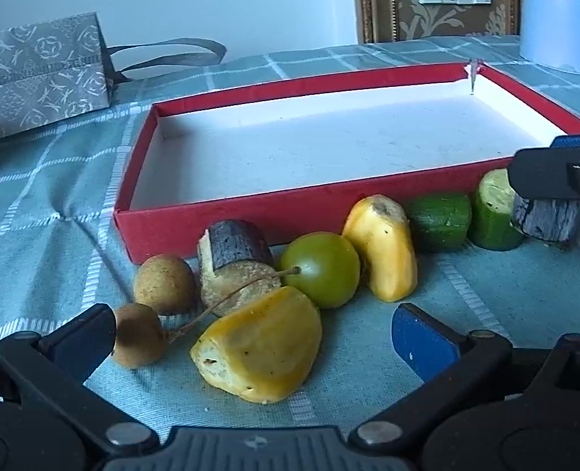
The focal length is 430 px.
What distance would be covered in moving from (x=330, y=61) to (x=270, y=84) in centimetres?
21.6

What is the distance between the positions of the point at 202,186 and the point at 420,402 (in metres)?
0.237

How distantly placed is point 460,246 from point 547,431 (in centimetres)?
16.3

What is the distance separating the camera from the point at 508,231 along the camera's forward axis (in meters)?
0.197

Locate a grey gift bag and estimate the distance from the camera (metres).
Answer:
(31, 75), 0.405 metres

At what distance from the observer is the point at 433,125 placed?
0.339m

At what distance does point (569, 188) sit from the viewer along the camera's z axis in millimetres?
127

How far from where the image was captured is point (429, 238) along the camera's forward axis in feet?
0.677

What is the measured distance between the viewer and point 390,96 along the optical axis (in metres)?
0.385

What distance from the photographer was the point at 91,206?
27.7 cm

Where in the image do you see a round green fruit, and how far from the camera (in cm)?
(320,276), 17.5 cm

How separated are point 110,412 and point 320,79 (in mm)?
360

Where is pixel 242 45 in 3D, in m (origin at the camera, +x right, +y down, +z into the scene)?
(-0.084, -0.348, 0.729)

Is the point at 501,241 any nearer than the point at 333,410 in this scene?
No

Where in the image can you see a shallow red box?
(203, 218)

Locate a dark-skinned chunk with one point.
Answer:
[234, 262]

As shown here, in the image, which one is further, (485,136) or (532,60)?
(532,60)

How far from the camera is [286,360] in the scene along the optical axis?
0.492ft

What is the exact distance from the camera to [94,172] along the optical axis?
1.058ft

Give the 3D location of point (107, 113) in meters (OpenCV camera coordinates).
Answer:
(-0.203, -0.135, 0.434)
